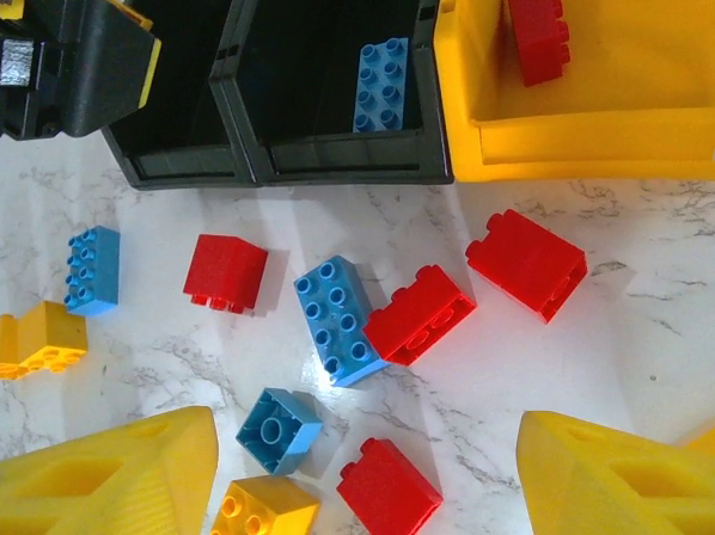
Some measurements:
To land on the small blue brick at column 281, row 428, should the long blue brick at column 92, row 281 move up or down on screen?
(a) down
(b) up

(a)

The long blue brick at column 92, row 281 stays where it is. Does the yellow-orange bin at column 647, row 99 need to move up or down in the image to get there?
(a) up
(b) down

(b)

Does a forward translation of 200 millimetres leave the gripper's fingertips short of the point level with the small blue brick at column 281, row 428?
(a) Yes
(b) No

(b)

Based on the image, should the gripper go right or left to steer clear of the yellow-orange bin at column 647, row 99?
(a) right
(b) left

(b)

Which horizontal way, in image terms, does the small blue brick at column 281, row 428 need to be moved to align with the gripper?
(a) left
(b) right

(b)

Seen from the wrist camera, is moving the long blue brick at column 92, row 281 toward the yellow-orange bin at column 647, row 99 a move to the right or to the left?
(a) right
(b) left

(a)

